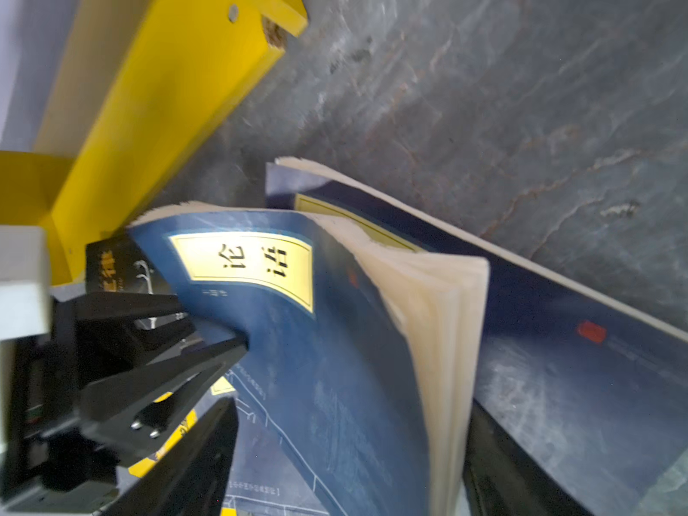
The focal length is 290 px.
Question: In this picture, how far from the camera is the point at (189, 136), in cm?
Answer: 22.9 centimetres

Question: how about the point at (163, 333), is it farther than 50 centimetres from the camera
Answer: No

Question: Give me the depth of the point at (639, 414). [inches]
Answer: 4.3 inches

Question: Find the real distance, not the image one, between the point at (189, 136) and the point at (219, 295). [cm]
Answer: 13.4 centimetres

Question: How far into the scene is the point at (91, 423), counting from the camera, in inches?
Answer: 5.2 inches

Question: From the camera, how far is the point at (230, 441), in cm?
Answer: 9.7 centimetres

